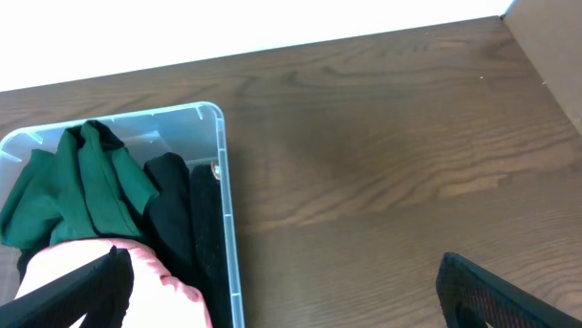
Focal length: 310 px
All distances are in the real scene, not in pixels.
the point at (346,40) → the point at (282,60) length: 0.14 metres
camera range to the point at (276,99): 0.56 metres
lens-to-point at (147,185) distance: 0.33 metres
the point at (430,28) camera distance: 0.63 metres
camera-to-point at (346,40) distance: 0.61 metres
point-to-point distance the point at (562,50)–the point at (430,28): 0.22 metres
the point at (562,50) depth value: 0.53 metres
